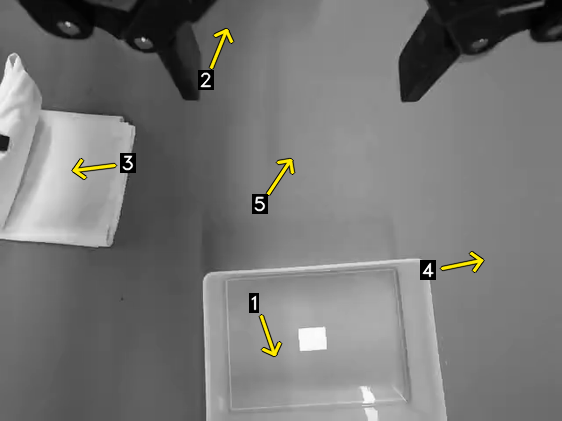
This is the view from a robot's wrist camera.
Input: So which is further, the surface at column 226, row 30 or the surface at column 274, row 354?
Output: the surface at column 226, row 30
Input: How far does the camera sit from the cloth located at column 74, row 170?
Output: 0.61 meters
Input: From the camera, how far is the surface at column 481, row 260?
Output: 0.58 meters
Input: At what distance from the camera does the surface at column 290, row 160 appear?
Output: 0.61 meters
